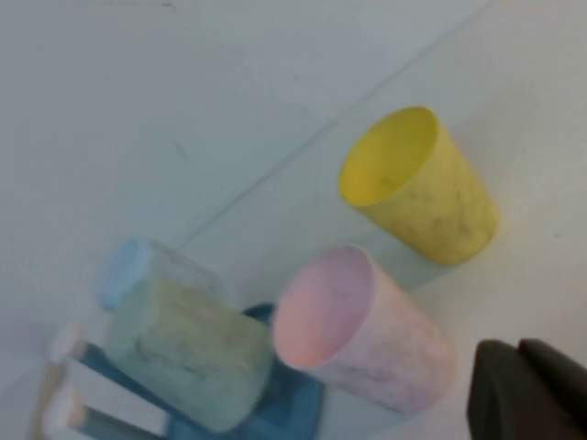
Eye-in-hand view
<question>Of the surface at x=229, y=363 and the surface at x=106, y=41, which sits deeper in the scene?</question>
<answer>surface at x=106, y=41</answer>
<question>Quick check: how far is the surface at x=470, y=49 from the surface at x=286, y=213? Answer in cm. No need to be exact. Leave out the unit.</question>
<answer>24</answer>
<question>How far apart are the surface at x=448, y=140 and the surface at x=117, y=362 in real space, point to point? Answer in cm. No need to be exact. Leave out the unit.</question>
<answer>24</answer>
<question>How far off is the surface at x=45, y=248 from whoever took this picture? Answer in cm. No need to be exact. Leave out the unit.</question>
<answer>73</answer>
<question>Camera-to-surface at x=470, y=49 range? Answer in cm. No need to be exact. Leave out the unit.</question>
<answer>52</answer>
